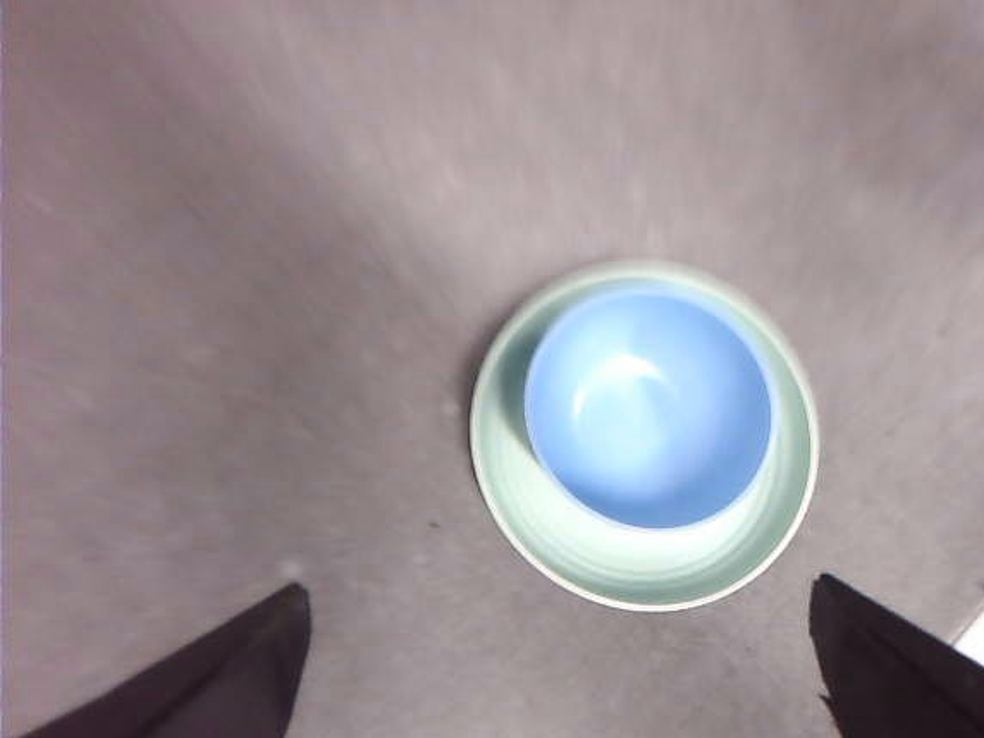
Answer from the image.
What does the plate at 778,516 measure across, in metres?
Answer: The plate at 778,516 measures 0.208 metres across.
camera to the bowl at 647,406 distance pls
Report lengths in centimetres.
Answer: From the viewpoint of this photo, the bowl at 647,406 is 46.4 centimetres away.
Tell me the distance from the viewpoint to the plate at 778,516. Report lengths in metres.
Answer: In camera coordinates, the plate at 778,516 has a depth of 0.461 metres.
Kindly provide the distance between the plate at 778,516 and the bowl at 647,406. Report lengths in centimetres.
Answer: From the plate at 778,516 to the bowl at 647,406 it is 10.1 centimetres.
